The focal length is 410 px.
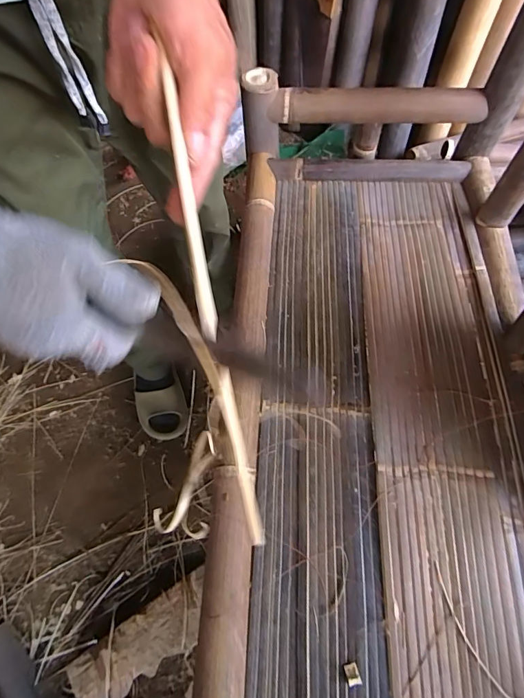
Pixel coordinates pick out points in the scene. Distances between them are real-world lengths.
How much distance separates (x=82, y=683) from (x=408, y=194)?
1.081 m

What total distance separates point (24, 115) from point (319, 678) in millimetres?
745

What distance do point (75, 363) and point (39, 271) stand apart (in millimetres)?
819

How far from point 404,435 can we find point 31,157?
62.0 centimetres

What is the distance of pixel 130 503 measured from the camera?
35.18 inches

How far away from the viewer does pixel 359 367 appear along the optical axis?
0.663 m

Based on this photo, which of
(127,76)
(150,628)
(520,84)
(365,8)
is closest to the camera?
(127,76)

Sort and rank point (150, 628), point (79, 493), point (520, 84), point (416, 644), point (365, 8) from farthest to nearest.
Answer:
point (365, 8) > point (79, 493) > point (150, 628) > point (520, 84) > point (416, 644)

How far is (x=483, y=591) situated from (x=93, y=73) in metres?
0.769

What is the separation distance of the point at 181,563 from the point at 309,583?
1.272 feet

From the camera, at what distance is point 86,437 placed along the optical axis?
94.4cm

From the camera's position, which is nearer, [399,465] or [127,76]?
[127,76]

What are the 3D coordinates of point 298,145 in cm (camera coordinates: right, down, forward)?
(11.9, -67.6, 132.7)

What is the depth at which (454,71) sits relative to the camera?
3.311 feet

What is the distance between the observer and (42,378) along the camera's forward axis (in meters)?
1.002

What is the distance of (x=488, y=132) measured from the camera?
74.9 centimetres

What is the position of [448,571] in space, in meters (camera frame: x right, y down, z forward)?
(0.244, 0.292, 0.551)

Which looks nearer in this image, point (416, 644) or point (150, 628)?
point (416, 644)

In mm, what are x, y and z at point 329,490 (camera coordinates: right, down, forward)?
(97, 202, 595)

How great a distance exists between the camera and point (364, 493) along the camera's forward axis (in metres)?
0.591

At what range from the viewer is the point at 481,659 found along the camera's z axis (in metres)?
0.514

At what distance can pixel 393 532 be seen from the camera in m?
0.569
